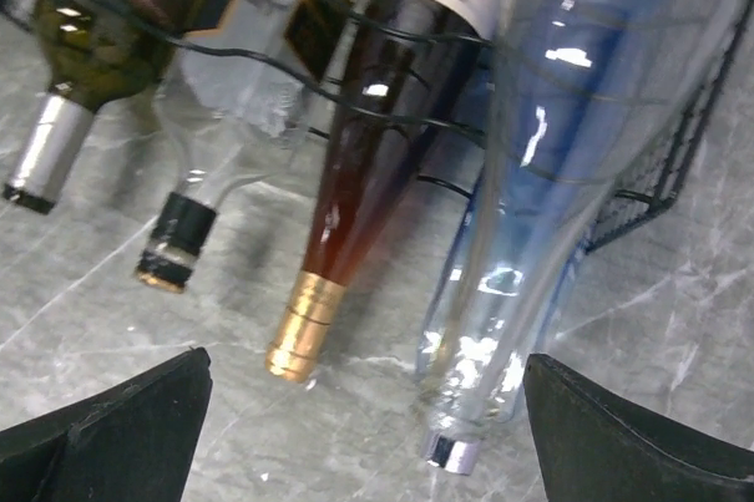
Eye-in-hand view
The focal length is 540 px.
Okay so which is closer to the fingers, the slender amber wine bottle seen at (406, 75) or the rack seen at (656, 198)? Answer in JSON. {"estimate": "rack"}
